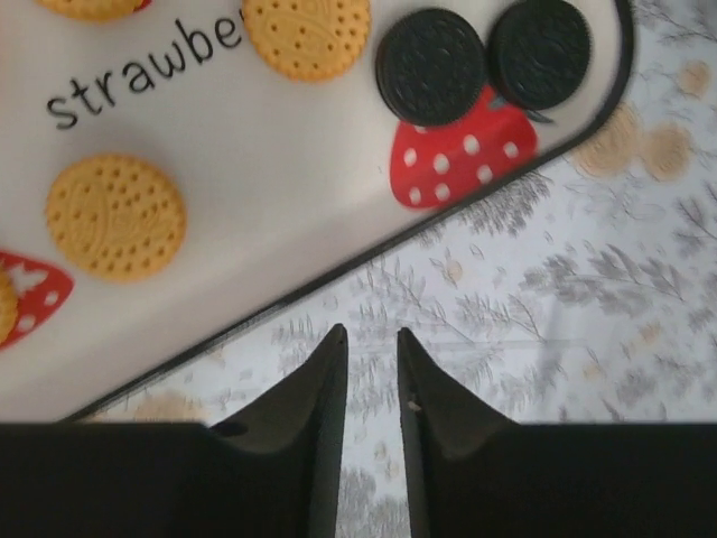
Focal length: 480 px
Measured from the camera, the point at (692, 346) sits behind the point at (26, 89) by 4 inches.
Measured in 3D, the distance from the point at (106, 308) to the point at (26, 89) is 3 inches.
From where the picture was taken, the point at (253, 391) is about 9 inches away.
